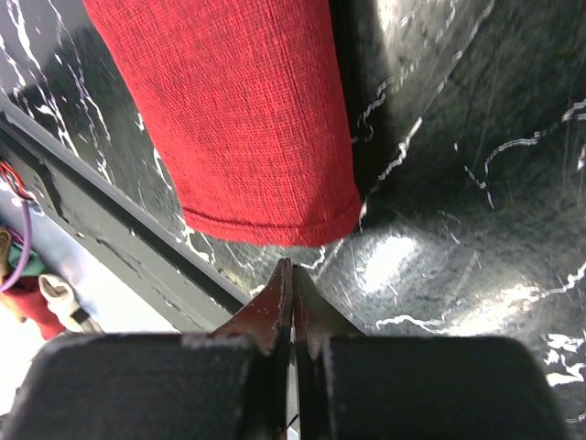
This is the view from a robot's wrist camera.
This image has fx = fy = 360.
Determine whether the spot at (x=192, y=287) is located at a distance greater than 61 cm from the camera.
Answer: nope
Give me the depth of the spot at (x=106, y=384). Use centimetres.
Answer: Somewhere near 3.1 cm.
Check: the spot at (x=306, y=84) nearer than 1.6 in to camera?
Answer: nope
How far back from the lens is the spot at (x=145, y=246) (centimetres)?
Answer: That's 28.1 cm.
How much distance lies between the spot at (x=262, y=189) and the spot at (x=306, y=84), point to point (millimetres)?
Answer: Roughly 34 mm in a straight line.
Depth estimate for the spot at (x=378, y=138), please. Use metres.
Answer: It's 0.108 m away.
